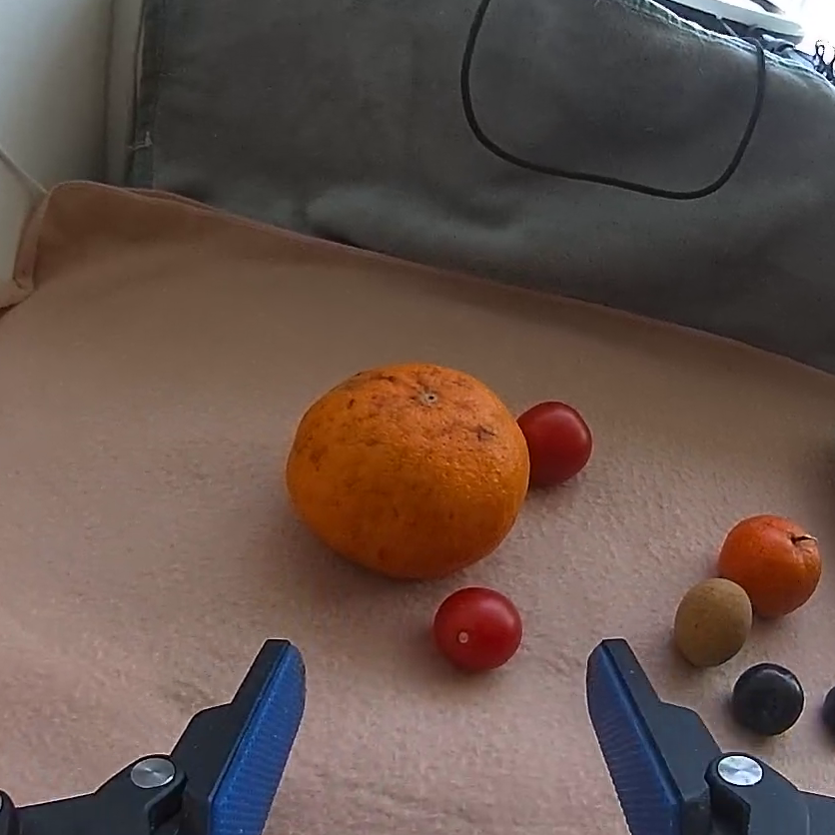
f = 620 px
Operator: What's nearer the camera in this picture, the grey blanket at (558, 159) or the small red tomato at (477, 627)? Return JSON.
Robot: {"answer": "small red tomato"}
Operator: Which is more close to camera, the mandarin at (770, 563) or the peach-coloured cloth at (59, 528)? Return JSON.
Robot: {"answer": "peach-coloured cloth"}
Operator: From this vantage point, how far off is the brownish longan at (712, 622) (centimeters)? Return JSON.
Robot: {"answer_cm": 17.7}
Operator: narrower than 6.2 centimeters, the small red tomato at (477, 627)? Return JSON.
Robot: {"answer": true}
